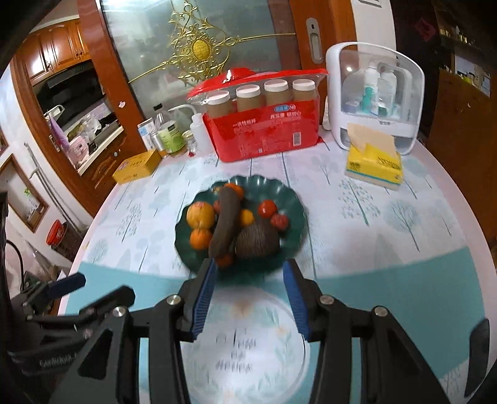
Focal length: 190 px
### Toward which side of the frame must the white dispenser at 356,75 be moved to get to the brown rough-skinned fruit at 259,239? Say left or right.
left

### Toward the white dispenser: must the green plate at 259,188 shift left or right in the frame?
right

### In the picture, does the path from the white dispenser to the brown rough-skinned fruit at 259,239 go down or up?
down

### Suppose the green plate at 259,188 doesn't move. Would the brown rough-skinned fruit at 259,239 have to travel farther from the camera or closer to the camera to reach it?
farther

### Does the brown rough-skinned fruit at 259,239 measure under 41 mm across?
no

### On the screen, to get to the green plate at 259,188, which vertical direction does the white dispenser need to take?
down

